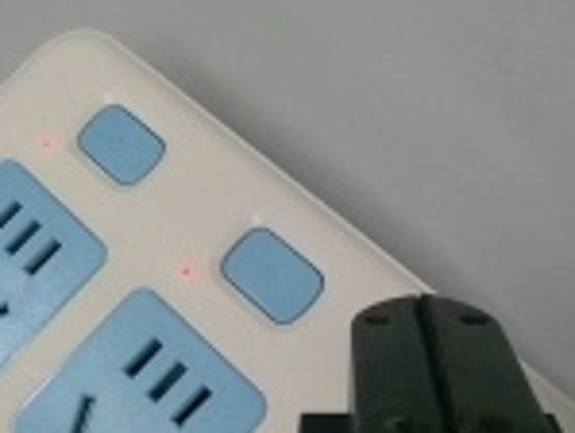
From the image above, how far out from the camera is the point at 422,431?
7.4 cm

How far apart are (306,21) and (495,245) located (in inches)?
2.85

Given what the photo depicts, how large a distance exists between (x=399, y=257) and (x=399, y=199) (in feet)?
0.043

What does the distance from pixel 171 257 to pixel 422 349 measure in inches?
2.77

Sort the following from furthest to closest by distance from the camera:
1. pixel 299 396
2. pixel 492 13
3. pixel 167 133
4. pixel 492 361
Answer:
1. pixel 492 13
2. pixel 167 133
3. pixel 299 396
4. pixel 492 361

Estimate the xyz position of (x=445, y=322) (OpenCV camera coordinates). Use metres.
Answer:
(0.018, 0.012, 0.095)

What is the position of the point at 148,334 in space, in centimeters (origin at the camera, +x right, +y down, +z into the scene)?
(-2.4, 2.0, 14.4)

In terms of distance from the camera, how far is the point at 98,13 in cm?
21.9

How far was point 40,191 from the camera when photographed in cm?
16.3

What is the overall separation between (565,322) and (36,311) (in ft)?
0.321

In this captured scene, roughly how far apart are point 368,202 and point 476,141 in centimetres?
2.6

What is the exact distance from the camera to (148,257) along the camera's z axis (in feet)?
0.496

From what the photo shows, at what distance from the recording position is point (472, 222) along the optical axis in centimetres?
17.0

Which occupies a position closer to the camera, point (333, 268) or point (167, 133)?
point (333, 268)

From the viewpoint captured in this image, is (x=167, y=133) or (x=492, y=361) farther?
(x=167, y=133)

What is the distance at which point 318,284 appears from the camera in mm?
141

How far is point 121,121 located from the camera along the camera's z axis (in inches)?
6.53

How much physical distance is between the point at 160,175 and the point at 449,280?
0.195 ft

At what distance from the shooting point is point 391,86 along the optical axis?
188 millimetres

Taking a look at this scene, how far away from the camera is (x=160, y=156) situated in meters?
0.160

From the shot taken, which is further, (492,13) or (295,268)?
(492,13)

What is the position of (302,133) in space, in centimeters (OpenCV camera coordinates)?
(0.4, -1.8, 18.9)

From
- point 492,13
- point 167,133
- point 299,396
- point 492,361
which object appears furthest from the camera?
point 492,13
